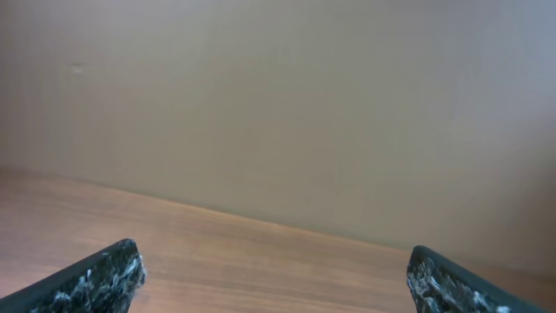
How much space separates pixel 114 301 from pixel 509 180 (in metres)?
0.859

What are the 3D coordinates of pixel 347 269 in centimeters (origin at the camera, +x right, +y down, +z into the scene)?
(13.8, 22.2, 55.7)

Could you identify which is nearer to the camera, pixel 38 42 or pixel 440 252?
pixel 38 42

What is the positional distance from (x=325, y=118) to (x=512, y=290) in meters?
0.583

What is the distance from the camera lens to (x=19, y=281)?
343 millimetres

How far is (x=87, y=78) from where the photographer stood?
1.867 ft

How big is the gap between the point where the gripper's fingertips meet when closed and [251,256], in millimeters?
449

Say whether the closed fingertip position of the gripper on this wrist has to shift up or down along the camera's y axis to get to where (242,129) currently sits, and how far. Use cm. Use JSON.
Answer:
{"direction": "up", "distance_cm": 9.3}

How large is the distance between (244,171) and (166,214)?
186mm

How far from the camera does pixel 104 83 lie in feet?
1.881

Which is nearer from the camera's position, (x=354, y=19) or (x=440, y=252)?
(x=354, y=19)

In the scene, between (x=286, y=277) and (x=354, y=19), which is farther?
(x=354, y=19)

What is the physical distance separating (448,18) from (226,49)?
0.467 metres

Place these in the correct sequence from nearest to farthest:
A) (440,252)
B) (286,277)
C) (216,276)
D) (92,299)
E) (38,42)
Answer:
(92,299), (216,276), (286,277), (38,42), (440,252)

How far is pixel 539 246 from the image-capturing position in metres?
0.732

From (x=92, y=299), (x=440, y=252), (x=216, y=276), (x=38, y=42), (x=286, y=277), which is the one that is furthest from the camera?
(x=440, y=252)

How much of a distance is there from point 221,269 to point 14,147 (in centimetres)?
52.8

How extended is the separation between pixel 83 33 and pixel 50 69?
102 mm

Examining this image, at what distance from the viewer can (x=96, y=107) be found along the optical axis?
22.99 inches

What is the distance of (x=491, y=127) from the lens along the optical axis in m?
0.647

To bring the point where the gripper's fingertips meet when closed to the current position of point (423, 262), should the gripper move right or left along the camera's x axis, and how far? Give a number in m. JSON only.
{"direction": "right", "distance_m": 0.046}

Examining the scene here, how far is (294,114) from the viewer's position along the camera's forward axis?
615 millimetres

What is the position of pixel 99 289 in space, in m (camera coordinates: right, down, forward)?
(-0.048, 0.035, 0.074)

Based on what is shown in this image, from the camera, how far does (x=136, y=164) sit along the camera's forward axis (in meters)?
0.619

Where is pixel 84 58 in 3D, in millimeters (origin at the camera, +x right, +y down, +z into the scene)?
(-389, -198, 560)

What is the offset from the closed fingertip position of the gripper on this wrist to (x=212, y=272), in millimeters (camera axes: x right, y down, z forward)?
(-104, 149, 351)

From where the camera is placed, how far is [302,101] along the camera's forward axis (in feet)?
1.997
